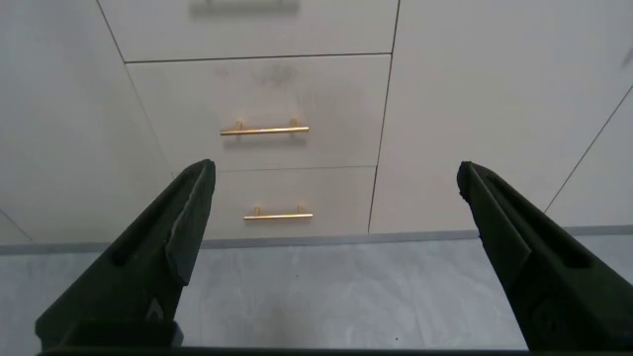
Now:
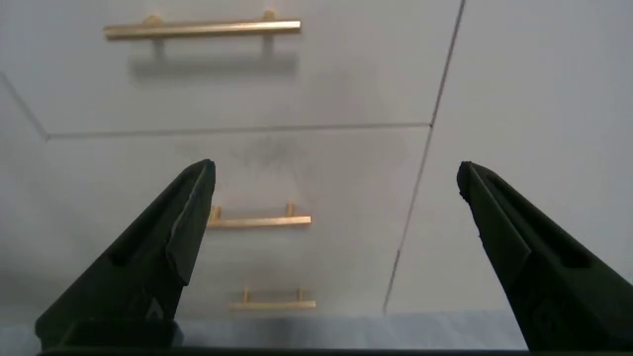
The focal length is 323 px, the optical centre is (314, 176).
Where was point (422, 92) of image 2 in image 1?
[381, 28]
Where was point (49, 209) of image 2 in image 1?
[118, 123]
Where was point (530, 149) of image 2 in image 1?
[462, 75]
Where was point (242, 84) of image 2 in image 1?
[262, 21]
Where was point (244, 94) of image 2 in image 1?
[263, 28]
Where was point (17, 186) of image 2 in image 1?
[99, 102]
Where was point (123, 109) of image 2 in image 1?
[182, 38]
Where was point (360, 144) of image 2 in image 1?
[341, 69]
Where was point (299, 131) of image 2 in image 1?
[299, 57]
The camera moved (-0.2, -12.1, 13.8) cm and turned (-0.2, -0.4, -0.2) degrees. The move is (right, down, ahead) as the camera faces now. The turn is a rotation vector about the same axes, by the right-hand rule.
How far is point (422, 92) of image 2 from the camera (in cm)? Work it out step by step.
In image 1: (381, 28)
Lens distortion: small
Corrected for the turn = (381, 28) rotated by (0.2, 0.4, 0.2) degrees = (384, 27)
Disparity in y = 27 - 92 = -65 px
Pixels from centre = 27 - 176 = -149 px
Depth = (focal length * move down - pixels from centre * move ahead) / disparity = (323 * (-12.1) - (-149) * 13.8) / (-65) = (-3908.3 - (-2056.2)) / (-65) = -1852.1 / (-65) = 28.5 cm
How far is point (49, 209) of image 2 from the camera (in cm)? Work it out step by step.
In image 1: (118, 123)
Lens distortion: small
Corrected for the turn = (118, 123) rotated by (0.2, 0.4, 0.2) degrees = (121, 121)
Disparity in y = 121 - 209 = -88 px
Pixels from centre = 121 - 176 = -55 px
Depth = (focal length * move down - pixels from centre * move ahead) / disparity = (323 * (-12.1) - (-55) * 13.8) / (-88) = (-3908.3 - (-759)) / (-88) = -3149.3 / (-88) = 35.8 cm
